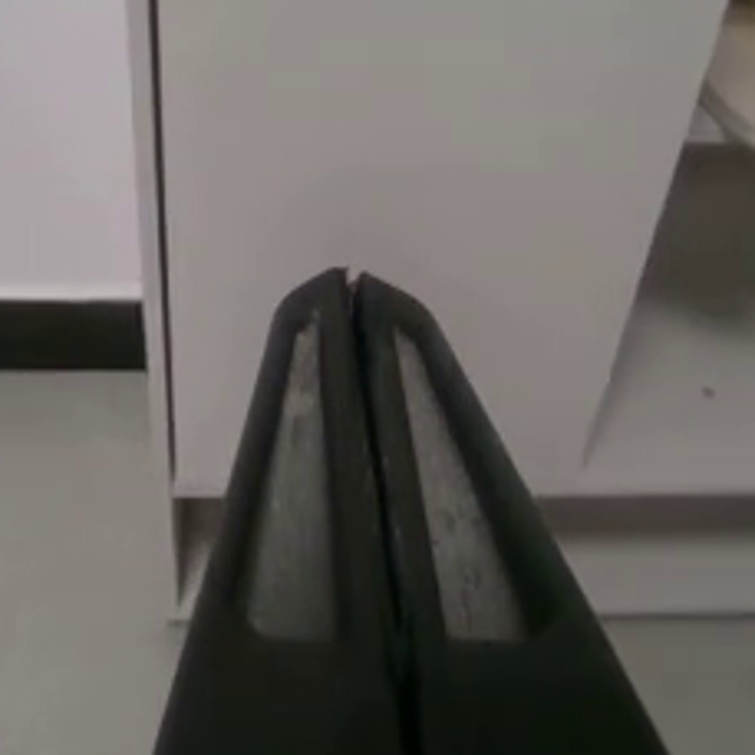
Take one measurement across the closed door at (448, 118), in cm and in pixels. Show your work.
Physical size: about 23.5 cm
Edge pixels: (163, 118), (687, 118)
Size in the image = 687 - 163 = 524 px
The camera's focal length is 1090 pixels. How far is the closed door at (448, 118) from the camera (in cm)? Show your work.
Distance = focal length * physical size / size in the image = 1090 * 23.5 / 524 = 48.9 cm
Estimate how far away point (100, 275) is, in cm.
87.5
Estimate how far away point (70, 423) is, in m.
0.88
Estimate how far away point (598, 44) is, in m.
0.46
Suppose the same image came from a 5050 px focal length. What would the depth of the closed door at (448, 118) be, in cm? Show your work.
Distance = focal length * physical size / size in the image = 5050 * 23.5 / 524 = 226.5 cm
